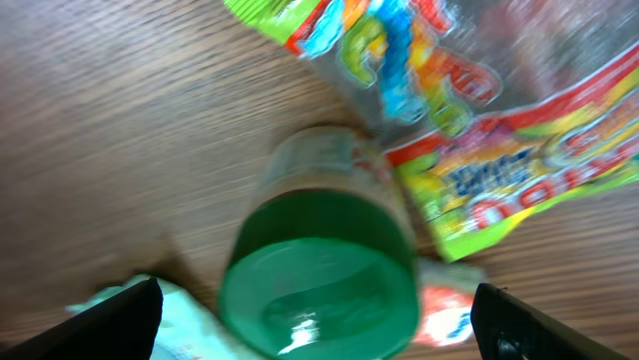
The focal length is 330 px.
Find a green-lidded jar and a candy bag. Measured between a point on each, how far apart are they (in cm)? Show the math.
Green-lidded jar: pixel (318, 295), depth: about 10.1 cm
Candy bag: pixel (486, 84), depth: about 11.6 cm
Offset in the image plane: about 9.3 cm
Depth offset = 11.6 - 10.1 = 1.5 cm
Distance = sqrt(offset in the image plane^2 + depth offset^2) = sqrt(9.3^2 + 1.5^2) = 9.4 cm
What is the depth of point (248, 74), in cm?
15.0
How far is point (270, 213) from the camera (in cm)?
10.9
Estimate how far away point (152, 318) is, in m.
0.090
